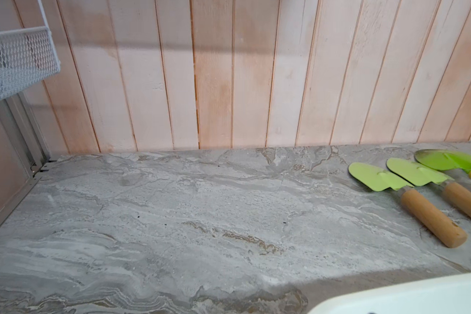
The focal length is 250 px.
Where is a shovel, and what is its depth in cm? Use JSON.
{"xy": [372, 176], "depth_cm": 36.7}
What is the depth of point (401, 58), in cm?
44.7
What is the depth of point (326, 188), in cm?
35.6
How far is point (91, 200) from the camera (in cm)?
31.8
